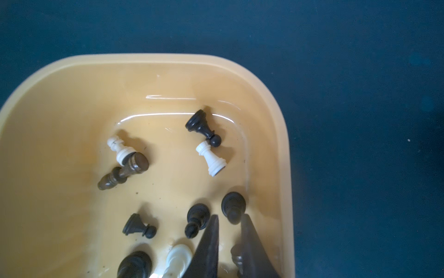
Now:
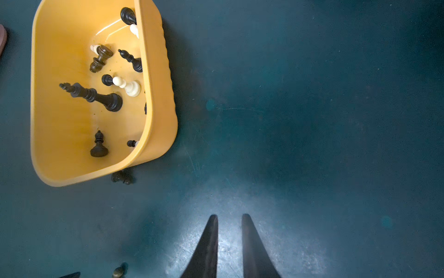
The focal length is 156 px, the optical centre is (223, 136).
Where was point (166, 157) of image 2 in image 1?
out of view
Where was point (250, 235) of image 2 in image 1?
on the gripper
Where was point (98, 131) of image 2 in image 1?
out of view
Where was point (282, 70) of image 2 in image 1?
out of view
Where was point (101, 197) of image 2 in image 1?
out of view
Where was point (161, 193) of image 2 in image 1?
out of view
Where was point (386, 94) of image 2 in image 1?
out of view
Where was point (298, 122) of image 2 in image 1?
out of view
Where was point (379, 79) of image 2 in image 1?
out of view
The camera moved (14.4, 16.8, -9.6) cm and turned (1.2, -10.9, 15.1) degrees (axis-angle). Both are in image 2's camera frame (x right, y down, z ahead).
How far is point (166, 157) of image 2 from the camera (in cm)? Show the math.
Same point in image 1: out of view, so can't triangulate
Depth ≈ 21.2 cm
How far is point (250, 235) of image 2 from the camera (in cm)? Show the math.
Same point in image 1: it moves with the camera, so can't triangulate
Depth ≈ 7.5 cm
